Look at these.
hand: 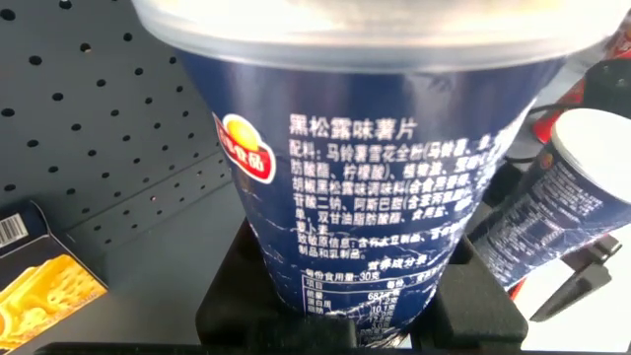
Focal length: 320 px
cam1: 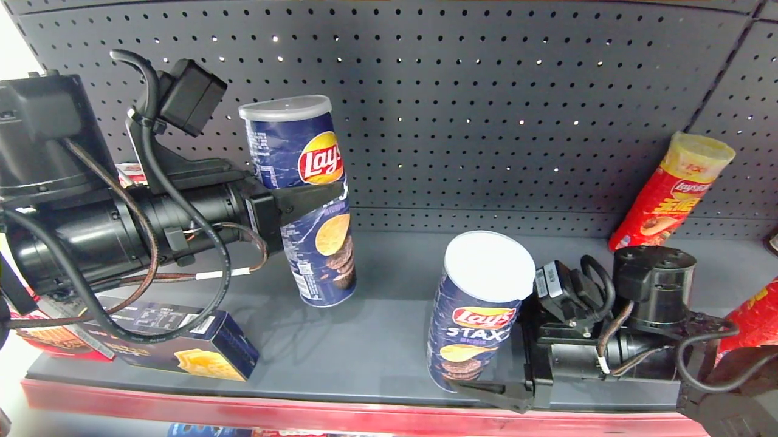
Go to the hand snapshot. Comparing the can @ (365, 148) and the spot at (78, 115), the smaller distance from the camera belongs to the can @ (365, 148).
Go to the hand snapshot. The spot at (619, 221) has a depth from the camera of 16.4 centimetres.
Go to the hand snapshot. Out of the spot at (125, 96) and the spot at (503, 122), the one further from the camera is the spot at (125, 96).
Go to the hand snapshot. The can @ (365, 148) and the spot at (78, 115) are 22.7 centimetres apart.
